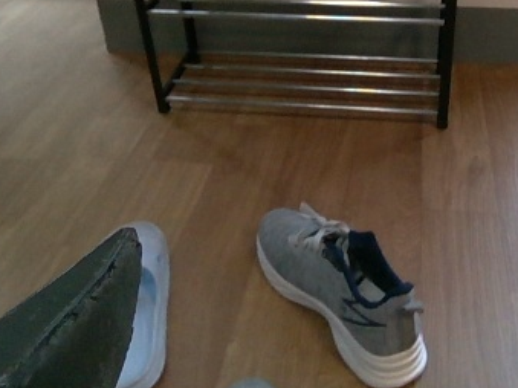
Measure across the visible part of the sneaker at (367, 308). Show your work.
Real size ~ 24.2 cm
Edge pixels: (275, 210), (424, 368)
Size in pixels = sqrt((424 - 275)**2 + (368 - 210)**2) = 217 px
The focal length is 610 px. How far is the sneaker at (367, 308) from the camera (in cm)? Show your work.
Depth = focal length * real size / size in pixels = 610 * 24.2 / 217 = 68.0 cm
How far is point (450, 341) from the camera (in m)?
0.679
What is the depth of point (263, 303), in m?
0.725
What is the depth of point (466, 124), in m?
1.038
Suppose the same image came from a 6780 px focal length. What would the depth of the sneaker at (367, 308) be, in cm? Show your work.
Depth = focal length * real size / size in pixels = 6780 * 24.2 / 217 = 756.1 cm
